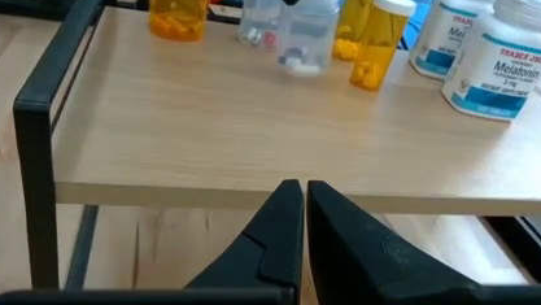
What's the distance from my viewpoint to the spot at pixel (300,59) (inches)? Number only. 9.8
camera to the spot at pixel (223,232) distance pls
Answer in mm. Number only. 351
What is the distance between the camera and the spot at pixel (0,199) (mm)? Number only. 328
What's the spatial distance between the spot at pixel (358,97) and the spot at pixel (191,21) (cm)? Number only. 12.3
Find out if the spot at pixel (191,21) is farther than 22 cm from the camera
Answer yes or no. yes
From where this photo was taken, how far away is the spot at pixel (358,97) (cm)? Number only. 27.3
